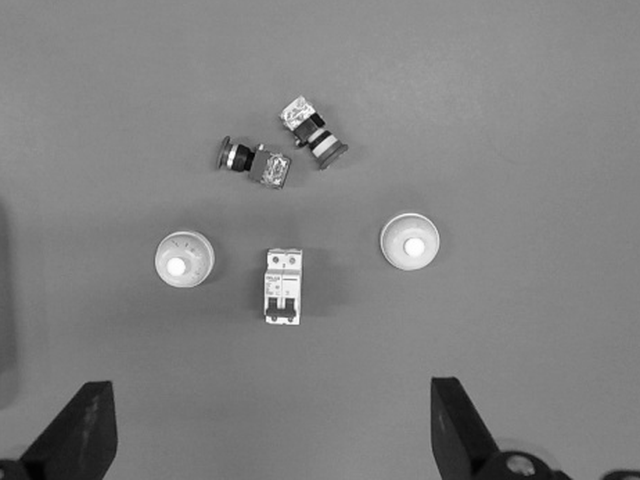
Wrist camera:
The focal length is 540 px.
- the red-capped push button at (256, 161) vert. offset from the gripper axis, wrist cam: 0.05 metres up.
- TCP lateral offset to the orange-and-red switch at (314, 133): 0.02 metres right.
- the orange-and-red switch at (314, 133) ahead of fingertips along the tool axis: 0.42 metres.
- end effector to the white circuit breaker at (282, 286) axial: 0.38 metres.
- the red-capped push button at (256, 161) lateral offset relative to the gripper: 0.04 metres left.
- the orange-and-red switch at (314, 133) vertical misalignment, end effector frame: 0.08 metres up.
